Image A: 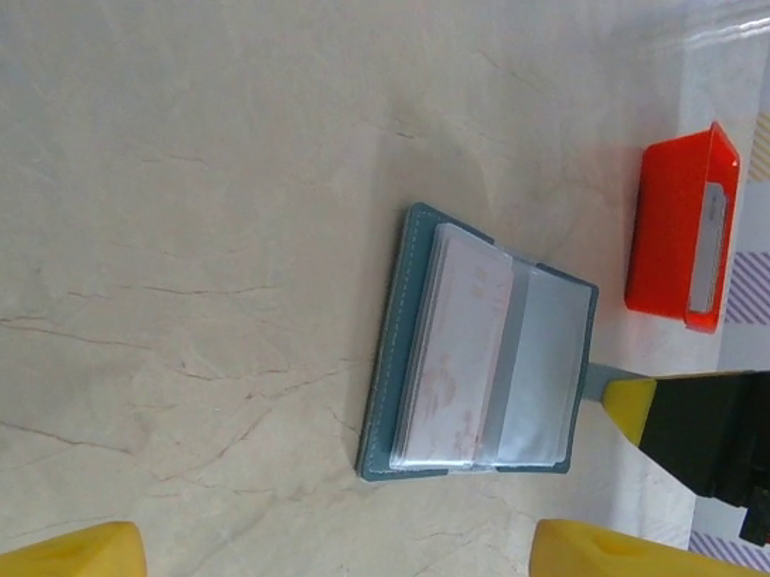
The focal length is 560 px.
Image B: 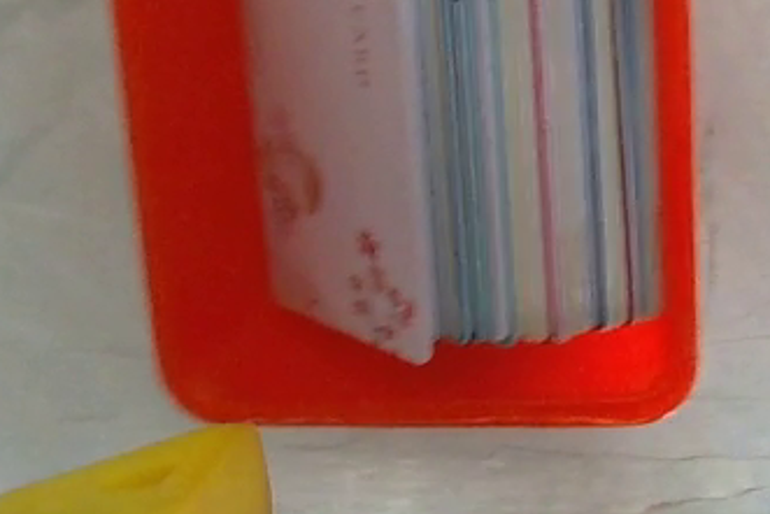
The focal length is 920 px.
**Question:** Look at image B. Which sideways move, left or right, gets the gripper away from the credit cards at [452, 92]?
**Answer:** right

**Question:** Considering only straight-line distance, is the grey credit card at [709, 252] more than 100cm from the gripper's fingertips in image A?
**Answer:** Nope

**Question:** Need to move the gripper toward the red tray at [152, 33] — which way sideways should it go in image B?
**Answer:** left

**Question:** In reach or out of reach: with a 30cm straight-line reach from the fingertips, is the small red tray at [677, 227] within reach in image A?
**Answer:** Nope

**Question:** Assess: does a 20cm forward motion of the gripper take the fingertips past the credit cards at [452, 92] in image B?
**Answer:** Yep

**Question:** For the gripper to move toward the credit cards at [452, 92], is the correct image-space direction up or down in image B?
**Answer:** up

